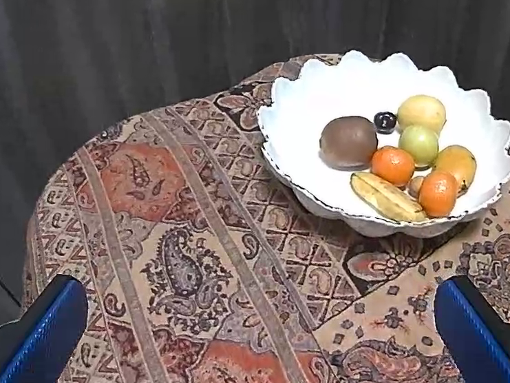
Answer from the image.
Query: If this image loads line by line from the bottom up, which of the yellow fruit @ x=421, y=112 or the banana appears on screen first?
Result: the banana
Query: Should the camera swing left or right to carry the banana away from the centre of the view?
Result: left
